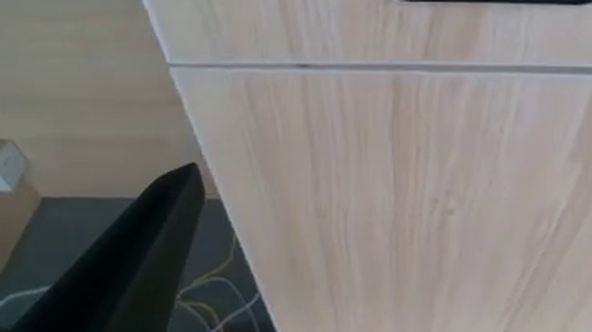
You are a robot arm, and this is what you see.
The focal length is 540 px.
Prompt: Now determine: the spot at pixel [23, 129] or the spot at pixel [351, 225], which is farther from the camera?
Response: Of the spot at pixel [23, 129] and the spot at pixel [351, 225], the more remote from the camera is the spot at pixel [23, 129].

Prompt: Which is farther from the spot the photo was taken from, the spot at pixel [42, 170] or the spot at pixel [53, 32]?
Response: Comparing the spot at pixel [53, 32] and the spot at pixel [42, 170], the more distant object is the spot at pixel [42, 170].

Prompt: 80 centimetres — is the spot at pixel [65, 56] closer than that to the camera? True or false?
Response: false

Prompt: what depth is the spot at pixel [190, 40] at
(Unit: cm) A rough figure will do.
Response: The depth at the spot at pixel [190, 40] is 41 centimetres.

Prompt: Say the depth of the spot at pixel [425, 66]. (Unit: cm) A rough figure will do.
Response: The depth at the spot at pixel [425, 66] is 40 centimetres.

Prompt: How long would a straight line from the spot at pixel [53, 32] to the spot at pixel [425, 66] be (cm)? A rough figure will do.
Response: The distance separating the spot at pixel [53, 32] and the spot at pixel [425, 66] is roughly 86 centimetres.

